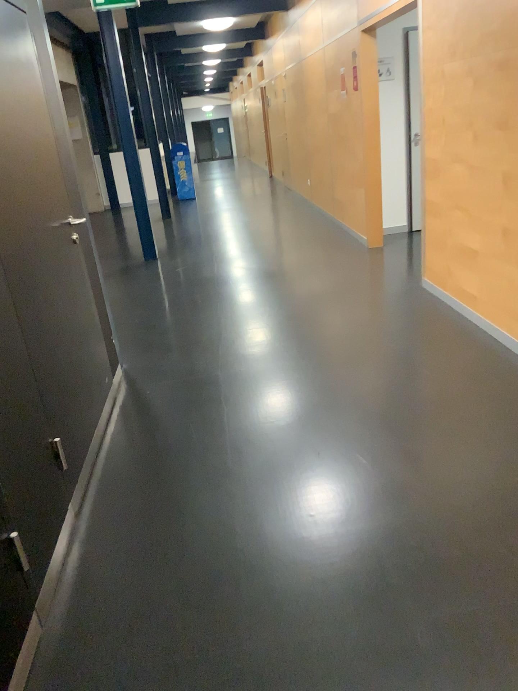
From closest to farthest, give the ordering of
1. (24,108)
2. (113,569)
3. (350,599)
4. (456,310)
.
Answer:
(350,599) → (113,569) → (24,108) → (456,310)

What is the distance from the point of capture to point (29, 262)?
2084 millimetres

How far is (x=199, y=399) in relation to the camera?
309cm

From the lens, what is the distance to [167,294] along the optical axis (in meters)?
4.93

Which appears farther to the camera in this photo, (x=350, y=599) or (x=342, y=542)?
(x=342, y=542)

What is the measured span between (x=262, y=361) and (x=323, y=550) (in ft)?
5.42

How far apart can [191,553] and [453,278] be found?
9.04 feet

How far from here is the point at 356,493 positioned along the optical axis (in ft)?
7.21

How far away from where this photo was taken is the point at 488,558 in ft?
5.95

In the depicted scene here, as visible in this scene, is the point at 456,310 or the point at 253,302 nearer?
the point at 456,310

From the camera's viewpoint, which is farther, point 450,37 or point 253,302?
point 253,302

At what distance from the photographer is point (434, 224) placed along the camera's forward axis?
4148 mm

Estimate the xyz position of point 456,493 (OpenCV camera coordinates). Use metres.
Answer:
(0.73, 0.58, 2.12)

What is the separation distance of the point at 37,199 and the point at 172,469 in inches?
48.8

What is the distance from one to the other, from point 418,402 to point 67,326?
169 centimetres

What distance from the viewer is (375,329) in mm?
3779

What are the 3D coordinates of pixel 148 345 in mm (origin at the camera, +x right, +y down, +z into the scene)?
(-749, 52, 3926)

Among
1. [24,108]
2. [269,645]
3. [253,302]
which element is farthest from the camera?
[253,302]

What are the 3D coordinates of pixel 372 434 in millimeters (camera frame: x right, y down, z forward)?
(516, 435, 2586)

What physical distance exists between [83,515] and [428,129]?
10.7 ft

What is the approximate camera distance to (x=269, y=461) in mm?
2473

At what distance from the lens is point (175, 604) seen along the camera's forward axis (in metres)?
1.79

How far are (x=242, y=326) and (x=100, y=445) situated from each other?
5.26 ft
